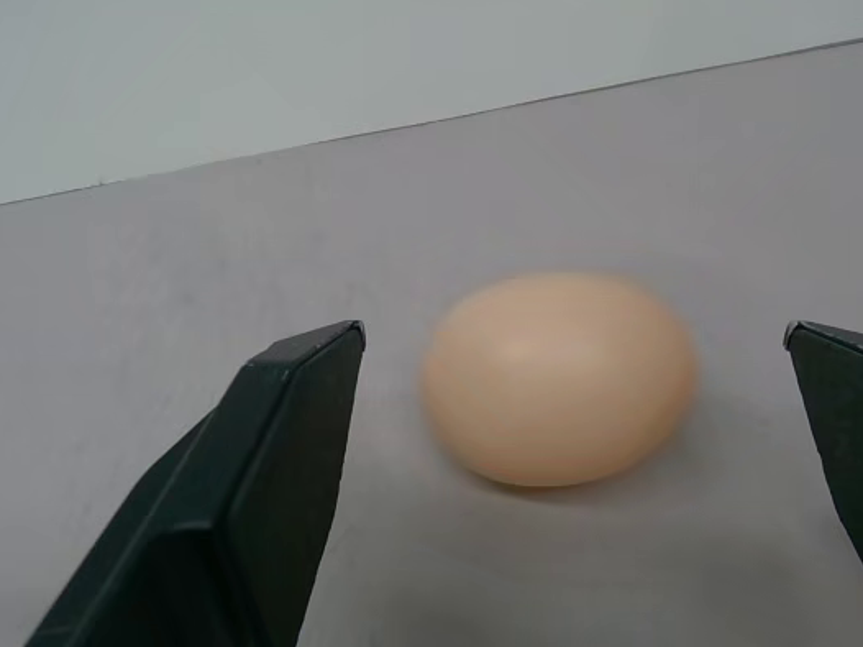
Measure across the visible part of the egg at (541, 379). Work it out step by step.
Actual size ≈ 5.4 cm
Edge pixels: (422, 379), (698, 379)
Size in pixels = 698 − 422 = 276 px
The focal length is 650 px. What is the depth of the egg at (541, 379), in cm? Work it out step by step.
Distance from the camera = focal length × actual size / size in pixels = 650 × 5.4 / 276 = 12.7 cm
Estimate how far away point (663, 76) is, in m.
0.209
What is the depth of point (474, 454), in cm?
11.9
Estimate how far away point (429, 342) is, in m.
0.138
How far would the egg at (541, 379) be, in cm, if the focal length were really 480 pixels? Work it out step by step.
Distance from the camera = focal length × actual size / size in pixels = 480 × 5.4 / 276 = 9.4 cm
